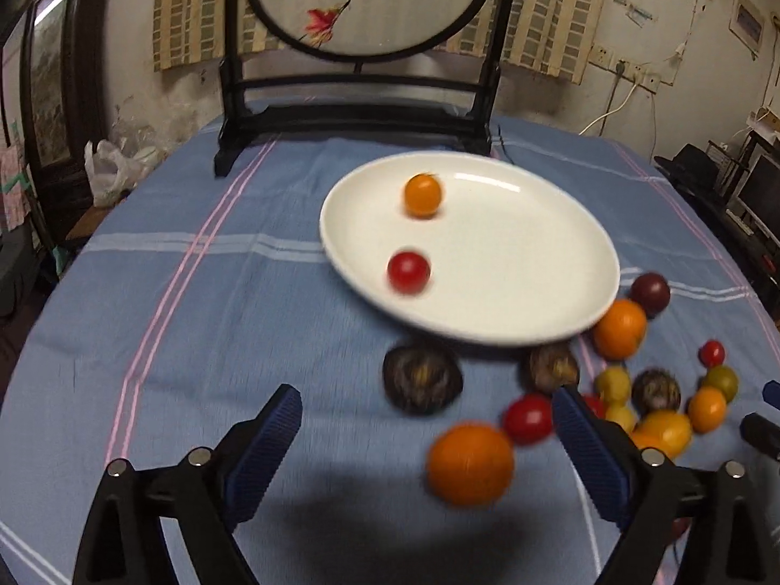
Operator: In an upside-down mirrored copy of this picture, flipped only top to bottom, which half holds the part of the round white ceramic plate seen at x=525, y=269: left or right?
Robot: right
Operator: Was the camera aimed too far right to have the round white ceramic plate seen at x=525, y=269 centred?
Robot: no
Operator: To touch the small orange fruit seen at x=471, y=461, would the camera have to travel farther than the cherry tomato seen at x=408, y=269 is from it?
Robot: no
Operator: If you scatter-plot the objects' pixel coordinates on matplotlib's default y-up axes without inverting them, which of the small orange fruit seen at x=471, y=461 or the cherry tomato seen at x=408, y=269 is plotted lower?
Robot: the cherry tomato
